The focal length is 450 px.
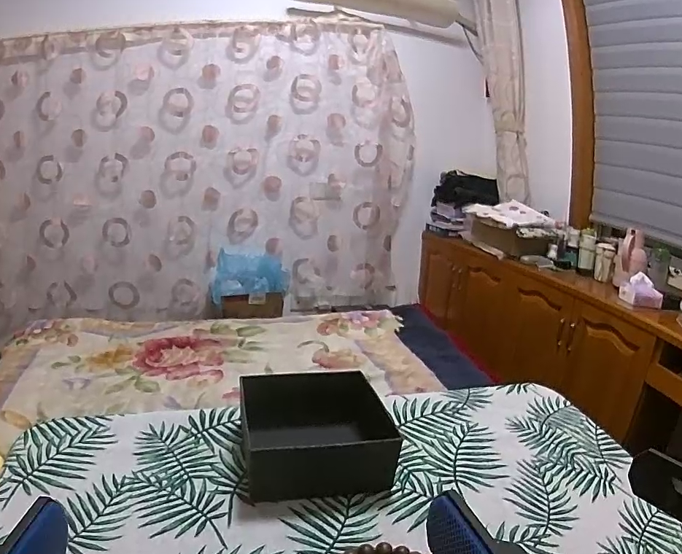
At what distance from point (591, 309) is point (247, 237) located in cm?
160.8

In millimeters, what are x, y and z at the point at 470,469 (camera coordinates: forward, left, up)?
(397, -134, -178)

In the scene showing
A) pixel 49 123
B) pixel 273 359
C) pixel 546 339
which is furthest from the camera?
pixel 49 123

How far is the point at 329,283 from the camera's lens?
238.1 cm

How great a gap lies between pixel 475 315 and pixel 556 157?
3.036 ft

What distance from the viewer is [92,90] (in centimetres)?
179.2

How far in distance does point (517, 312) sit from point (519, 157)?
0.89 m

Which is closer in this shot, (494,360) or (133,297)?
(494,360)

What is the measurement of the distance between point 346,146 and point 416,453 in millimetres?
2036

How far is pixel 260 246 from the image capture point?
7.430 feet

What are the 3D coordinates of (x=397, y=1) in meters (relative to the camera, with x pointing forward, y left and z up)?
(2.068, -0.373, 1.486)

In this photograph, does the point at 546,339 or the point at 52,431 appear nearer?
the point at 52,431

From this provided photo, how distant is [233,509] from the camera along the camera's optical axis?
31.7cm

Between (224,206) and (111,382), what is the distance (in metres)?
1.28

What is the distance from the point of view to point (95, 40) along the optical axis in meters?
1.74

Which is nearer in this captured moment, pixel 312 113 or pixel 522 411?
pixel 522 411

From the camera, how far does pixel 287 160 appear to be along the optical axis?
221.0 centimetres

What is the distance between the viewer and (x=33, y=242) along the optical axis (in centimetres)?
182.6

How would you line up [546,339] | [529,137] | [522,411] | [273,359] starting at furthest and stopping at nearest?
[529,137] → [546,339] → [273,359] → [522,411]

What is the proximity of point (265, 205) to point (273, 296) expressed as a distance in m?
0.48

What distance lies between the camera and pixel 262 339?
55.22 inches

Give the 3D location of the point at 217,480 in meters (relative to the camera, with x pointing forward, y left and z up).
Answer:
(0.352, 0.105, -0.176)

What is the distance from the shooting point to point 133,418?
1.403 feet
